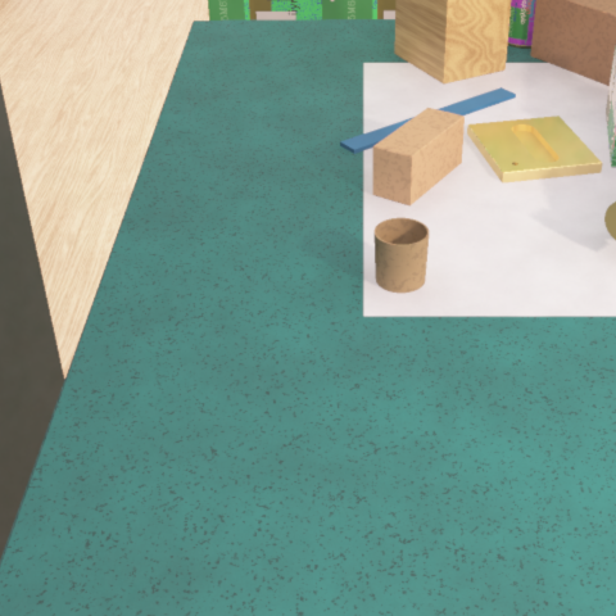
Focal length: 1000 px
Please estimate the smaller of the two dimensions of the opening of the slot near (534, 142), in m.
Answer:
0.019 m
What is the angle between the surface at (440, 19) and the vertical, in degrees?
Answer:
1°
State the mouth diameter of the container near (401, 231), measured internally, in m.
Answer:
0.031 m
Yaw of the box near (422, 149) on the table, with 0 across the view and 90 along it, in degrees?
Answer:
56°
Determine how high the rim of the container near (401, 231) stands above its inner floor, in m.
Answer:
0.030 m
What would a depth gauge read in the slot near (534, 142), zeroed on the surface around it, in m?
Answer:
0.005 m
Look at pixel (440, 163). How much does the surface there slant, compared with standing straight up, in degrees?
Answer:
0°
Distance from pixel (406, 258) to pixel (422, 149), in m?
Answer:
0.124 m
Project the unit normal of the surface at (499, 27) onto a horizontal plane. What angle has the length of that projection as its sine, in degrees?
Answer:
90°
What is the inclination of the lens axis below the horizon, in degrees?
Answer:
35°
